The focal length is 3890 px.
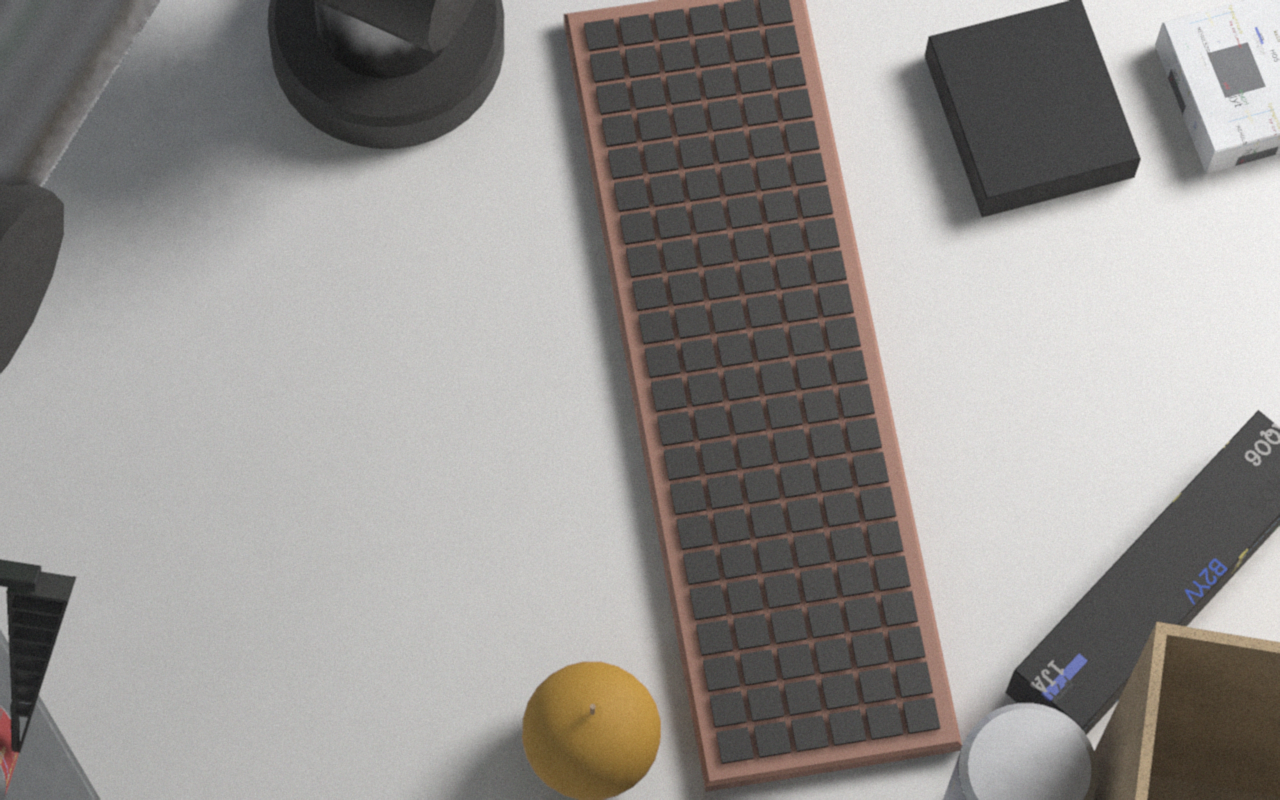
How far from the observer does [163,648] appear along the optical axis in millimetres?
1966

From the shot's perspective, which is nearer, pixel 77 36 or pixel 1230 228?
pixel 77 36

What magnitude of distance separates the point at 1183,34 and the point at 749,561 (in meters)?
0.376

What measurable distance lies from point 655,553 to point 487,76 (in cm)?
27.2

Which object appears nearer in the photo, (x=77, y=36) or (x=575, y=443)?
(x=77, y=36)

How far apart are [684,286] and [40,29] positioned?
1.767 ft

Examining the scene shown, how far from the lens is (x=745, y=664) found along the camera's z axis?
6.409 feet

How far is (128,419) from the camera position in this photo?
2.011 meters

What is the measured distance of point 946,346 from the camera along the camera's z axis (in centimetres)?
203.7

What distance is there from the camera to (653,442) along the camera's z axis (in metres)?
1.999

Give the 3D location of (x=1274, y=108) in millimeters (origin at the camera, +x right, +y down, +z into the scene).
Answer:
(336, -154, 2061)

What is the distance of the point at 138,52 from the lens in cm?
208.7

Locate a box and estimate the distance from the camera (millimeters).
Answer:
(1031,107), 2061 millimeters

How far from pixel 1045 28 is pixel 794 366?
23.5cm

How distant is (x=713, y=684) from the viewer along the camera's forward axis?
6.395 ft

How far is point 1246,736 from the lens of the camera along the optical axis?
6.134ft

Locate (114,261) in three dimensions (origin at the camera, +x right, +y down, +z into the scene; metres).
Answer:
(-0.276, -0.073, 2.043)
